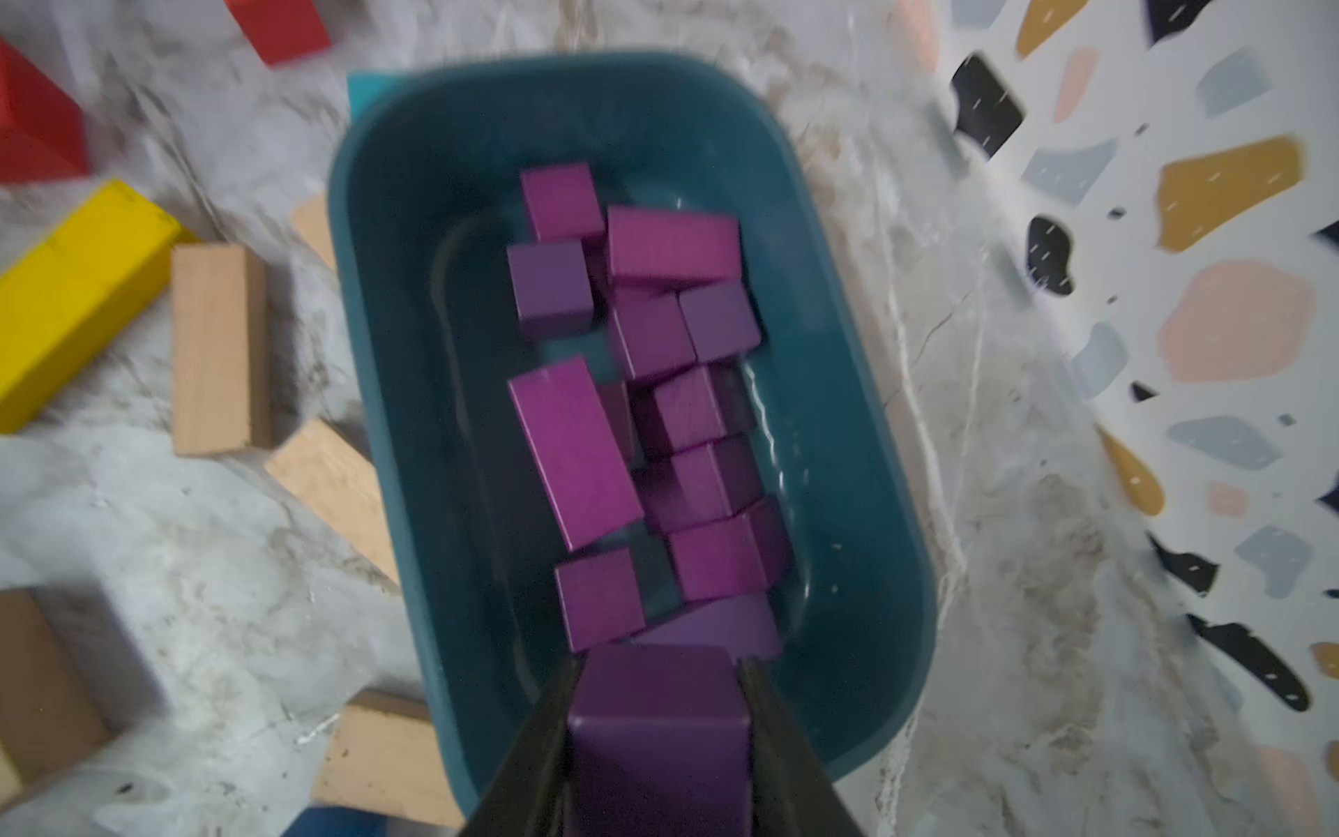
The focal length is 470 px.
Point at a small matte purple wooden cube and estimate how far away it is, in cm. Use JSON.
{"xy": [732, 556], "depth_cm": 19.8}
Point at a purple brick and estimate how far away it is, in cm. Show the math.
Pixel: (574, 446)
Opposite edges: (544, 367), (606, 533)
Span in the image = √((606 - 544)² + (533 - 367)²) = 177 px
Actual span ≈ 5.9 cm
Distance from the camera = focal length × actual span / span in the image = 470 × 5.9 / 177 = 15.7 cm
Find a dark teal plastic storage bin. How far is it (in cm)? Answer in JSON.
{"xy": [676, 134], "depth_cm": 20.6}
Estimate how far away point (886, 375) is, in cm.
25.4
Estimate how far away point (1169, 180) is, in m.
0.239
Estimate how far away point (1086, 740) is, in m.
0.243
